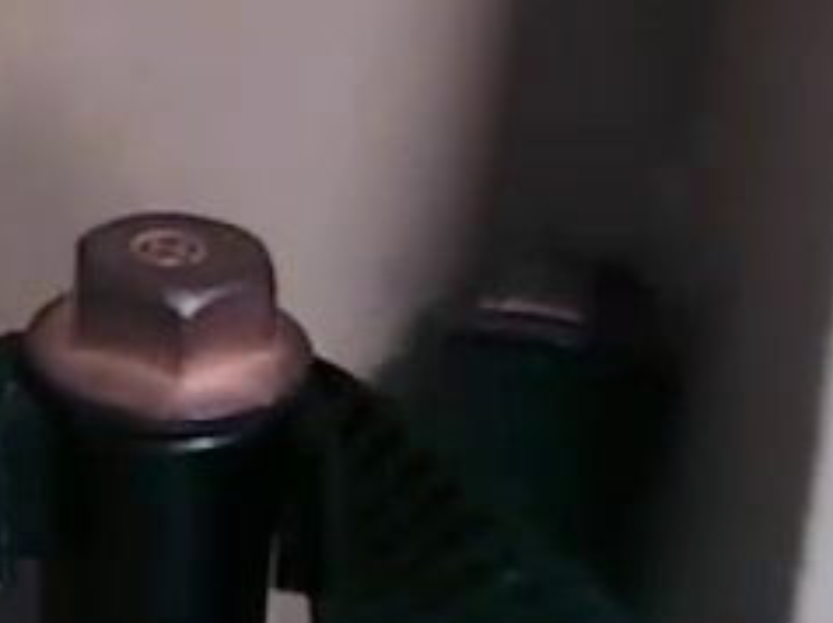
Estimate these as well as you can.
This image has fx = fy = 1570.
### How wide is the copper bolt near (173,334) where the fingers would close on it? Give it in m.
Something like 0.020 m.

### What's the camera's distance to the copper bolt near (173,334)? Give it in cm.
It's 11.7 cm away.

